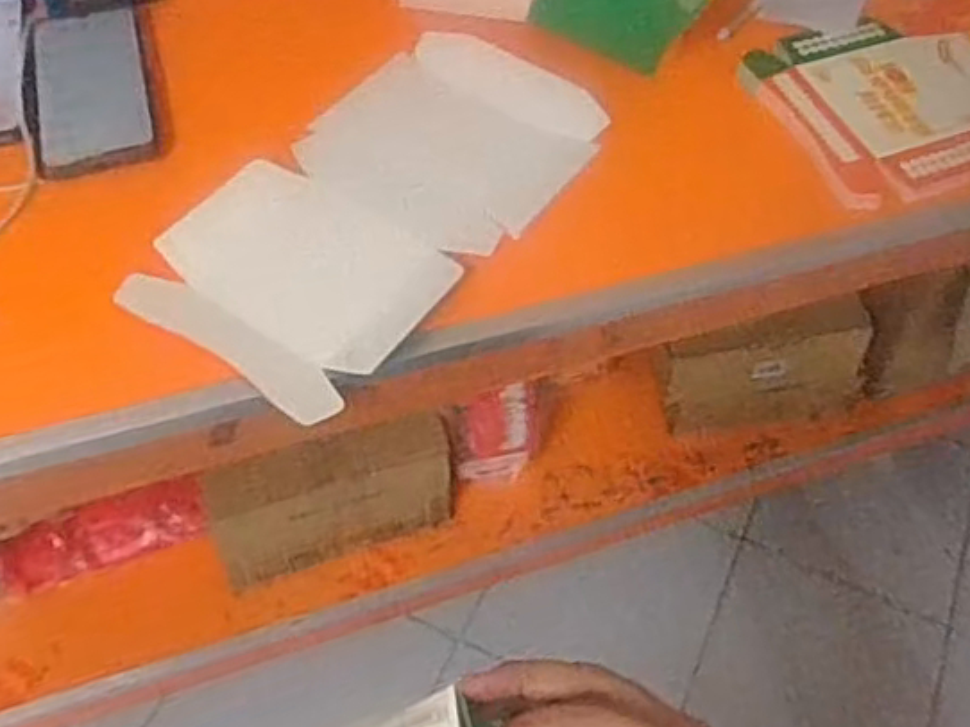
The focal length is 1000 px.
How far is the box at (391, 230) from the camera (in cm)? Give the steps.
Edge pixels: (216, 357), (522, 58)
True size ≈ 28.4 cm
Size in pixels = √((522 − 216)² + (357 − 58)²) = 428 px
Depth = focal length × true size ÷ size in pixels = 1000 × 28.4 ÷ 428 = 66.4 cm
